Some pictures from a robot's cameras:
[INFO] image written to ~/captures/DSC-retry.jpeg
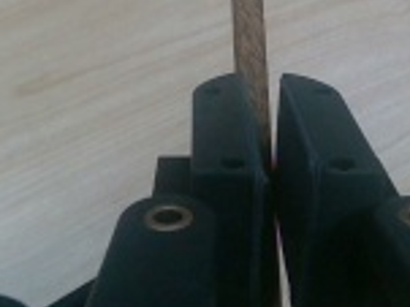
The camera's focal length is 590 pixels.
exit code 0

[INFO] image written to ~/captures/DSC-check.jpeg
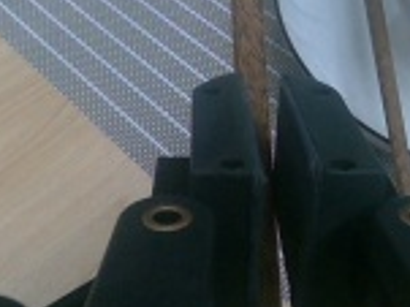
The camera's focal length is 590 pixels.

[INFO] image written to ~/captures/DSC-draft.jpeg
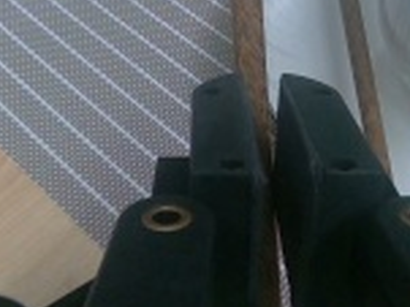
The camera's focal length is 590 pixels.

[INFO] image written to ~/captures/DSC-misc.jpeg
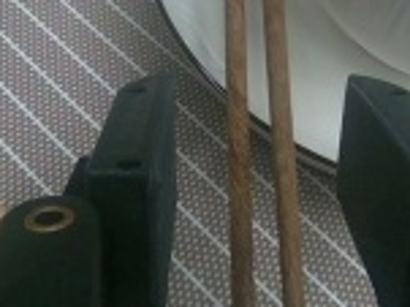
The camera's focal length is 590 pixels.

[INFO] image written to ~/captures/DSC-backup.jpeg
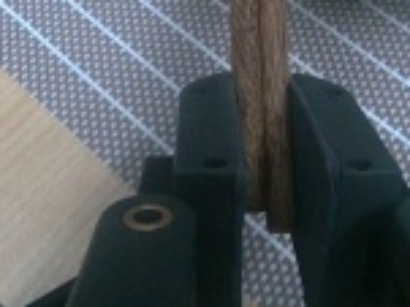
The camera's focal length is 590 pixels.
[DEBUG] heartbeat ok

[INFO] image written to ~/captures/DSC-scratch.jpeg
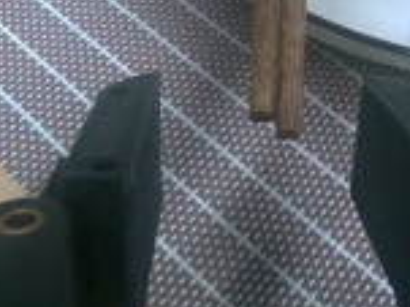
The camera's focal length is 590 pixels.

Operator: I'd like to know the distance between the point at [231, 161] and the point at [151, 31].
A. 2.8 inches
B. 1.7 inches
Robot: B. 1.7 inches
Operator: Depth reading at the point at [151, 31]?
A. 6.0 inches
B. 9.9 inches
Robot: A. 6.0 inches
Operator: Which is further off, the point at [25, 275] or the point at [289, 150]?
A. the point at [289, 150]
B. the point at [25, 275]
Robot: A. the point at [289, 150]
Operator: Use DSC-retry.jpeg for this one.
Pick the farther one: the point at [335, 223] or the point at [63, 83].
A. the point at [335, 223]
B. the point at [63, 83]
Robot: B. the point at [63, 83]
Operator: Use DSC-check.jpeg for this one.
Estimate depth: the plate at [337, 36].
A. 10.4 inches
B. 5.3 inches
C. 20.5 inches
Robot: A. 10.4 inches
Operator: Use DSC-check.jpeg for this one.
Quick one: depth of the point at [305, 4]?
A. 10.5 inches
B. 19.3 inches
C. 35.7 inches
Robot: A. 10.5 inches
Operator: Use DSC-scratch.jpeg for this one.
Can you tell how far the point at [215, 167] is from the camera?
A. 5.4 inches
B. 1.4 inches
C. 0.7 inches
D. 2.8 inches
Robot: A. 5.4 inches
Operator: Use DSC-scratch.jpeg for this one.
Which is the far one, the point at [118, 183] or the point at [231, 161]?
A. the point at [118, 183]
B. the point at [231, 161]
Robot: B. the point at [231, 161]
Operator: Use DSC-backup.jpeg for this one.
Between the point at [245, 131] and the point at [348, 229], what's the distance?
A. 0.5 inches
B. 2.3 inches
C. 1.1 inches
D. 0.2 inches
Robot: C. 1.1 inches
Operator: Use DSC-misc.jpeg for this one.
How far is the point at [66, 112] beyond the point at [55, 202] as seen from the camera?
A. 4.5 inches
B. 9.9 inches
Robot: A. 4.5 inches
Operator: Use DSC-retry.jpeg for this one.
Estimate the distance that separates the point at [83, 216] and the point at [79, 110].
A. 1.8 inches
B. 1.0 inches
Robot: A. 1.8 inches
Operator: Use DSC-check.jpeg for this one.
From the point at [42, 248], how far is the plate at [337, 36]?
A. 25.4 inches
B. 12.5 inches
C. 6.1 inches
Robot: C. 6.1 inches
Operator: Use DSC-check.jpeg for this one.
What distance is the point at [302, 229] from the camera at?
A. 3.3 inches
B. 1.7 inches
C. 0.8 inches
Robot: A. 3.3 inches
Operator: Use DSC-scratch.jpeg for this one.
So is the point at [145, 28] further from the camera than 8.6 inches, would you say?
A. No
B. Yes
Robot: A. No
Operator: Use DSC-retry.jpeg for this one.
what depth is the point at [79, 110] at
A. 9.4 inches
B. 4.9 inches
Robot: A. 9.4 inches
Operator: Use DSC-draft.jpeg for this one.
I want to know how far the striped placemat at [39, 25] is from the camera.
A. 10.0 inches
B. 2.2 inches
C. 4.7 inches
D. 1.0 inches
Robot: A. 10.0 inches
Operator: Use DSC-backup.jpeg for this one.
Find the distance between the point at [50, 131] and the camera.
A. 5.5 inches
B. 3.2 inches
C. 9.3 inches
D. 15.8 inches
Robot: A. 5.5 inches
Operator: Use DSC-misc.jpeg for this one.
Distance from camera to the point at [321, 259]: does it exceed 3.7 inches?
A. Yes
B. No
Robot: A. Yes
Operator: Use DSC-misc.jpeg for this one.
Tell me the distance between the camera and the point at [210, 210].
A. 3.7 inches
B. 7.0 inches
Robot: B. 7.0 inches
